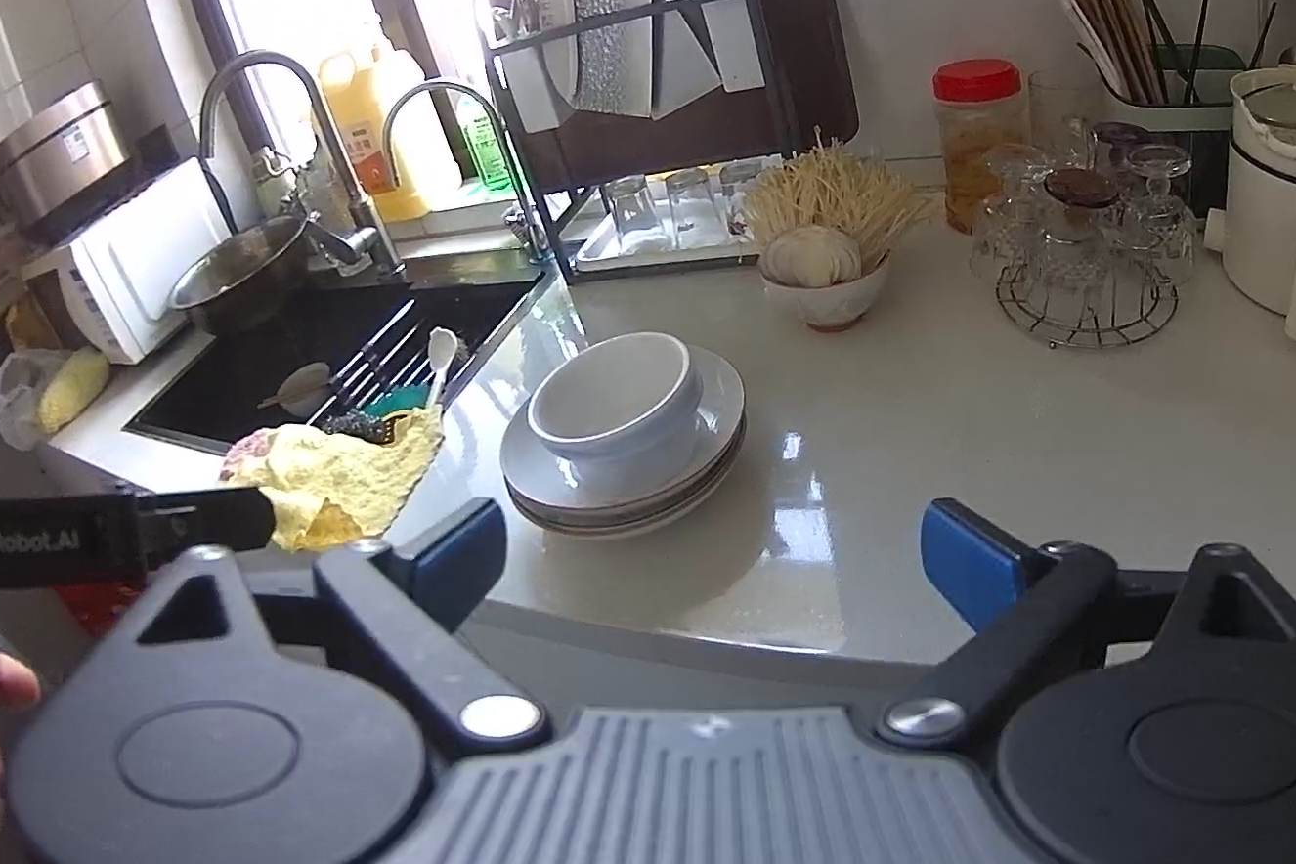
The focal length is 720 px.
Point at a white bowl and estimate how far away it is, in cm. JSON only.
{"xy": [831, 310], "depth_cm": 60.8}
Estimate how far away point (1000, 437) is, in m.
0.49
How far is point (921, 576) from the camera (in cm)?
41.5
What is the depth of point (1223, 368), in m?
0.47
